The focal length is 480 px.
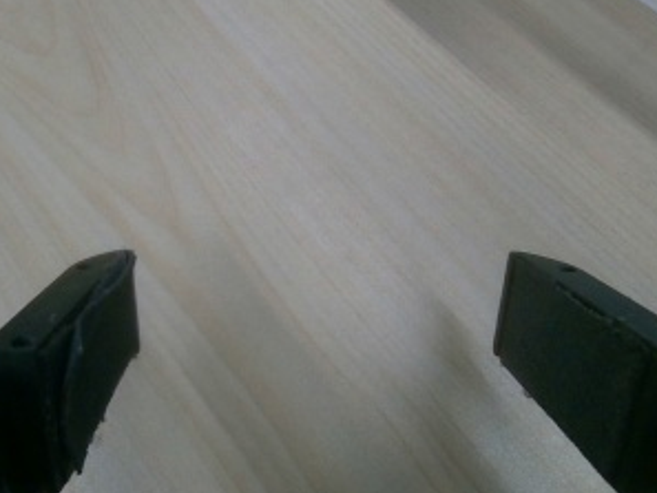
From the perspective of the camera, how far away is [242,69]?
0.461ft

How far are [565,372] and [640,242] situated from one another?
6.6cm

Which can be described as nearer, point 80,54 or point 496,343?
point 496,343

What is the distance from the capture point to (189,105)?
5.33 inches

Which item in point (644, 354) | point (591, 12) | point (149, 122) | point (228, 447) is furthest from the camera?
point (591, 12)

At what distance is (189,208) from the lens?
0.125 metres

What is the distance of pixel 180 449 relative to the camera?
0.345 ft

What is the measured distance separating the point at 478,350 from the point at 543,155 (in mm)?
57

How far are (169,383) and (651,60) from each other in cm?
16.1

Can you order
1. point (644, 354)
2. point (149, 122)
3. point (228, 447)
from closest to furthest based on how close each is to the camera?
point (644, 354) < point (228, 447) < point (149, 122)

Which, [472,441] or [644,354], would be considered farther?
[472,441]

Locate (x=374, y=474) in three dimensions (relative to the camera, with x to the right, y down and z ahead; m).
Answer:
(0.010, 0.050, 0.107)

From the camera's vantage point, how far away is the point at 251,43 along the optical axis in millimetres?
144

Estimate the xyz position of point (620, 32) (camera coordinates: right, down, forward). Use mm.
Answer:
(85, -64, 152)

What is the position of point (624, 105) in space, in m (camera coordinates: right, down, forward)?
(0.082, -0.039, 0.144)

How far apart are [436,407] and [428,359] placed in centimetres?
1.1

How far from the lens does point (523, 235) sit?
0.128 meters

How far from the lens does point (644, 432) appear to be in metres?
0.070

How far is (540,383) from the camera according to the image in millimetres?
88

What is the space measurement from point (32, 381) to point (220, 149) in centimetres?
8.6

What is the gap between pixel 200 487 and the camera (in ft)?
0.338

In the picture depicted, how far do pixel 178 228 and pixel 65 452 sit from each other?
0.068 metres
